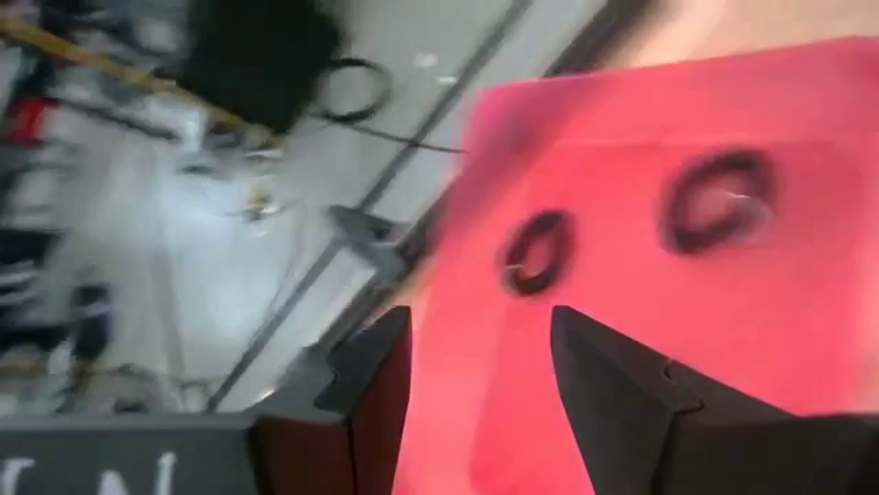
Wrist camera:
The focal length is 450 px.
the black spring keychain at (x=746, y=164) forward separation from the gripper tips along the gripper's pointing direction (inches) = 5
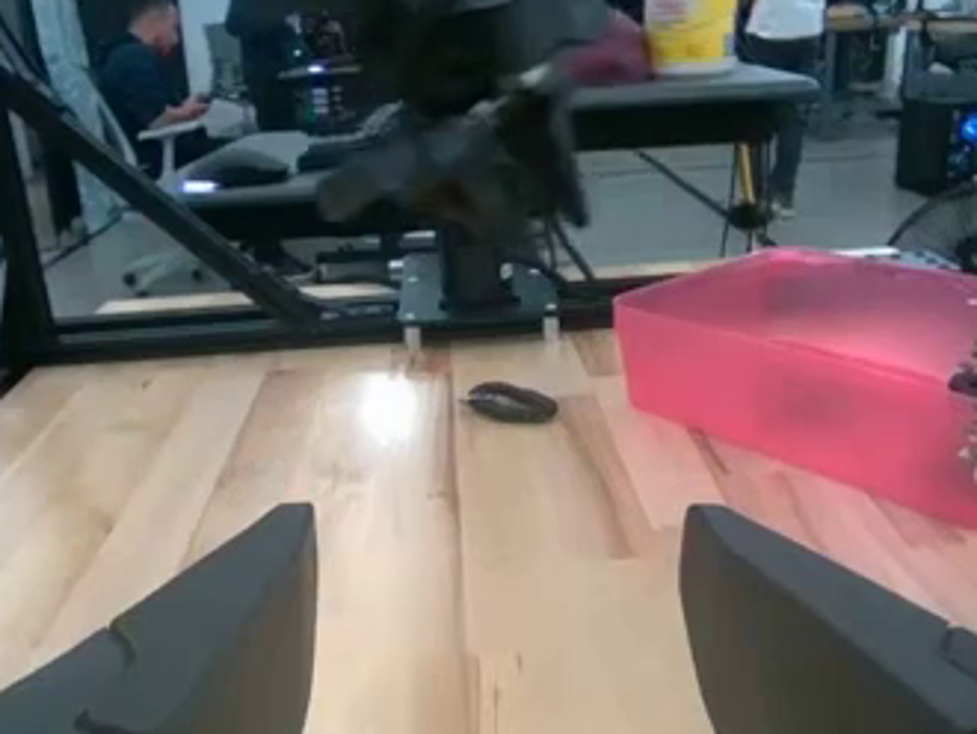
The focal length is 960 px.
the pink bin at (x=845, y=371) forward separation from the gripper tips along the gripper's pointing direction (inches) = 14
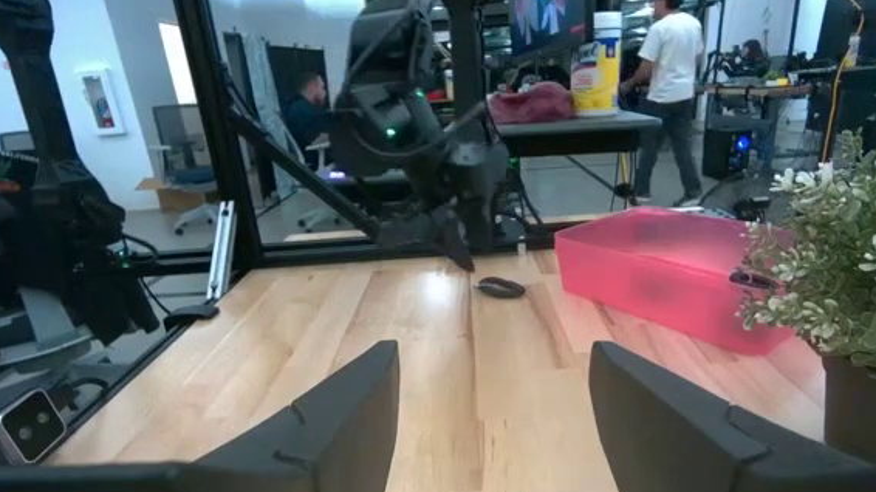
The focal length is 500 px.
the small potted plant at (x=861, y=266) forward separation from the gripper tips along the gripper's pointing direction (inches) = 5
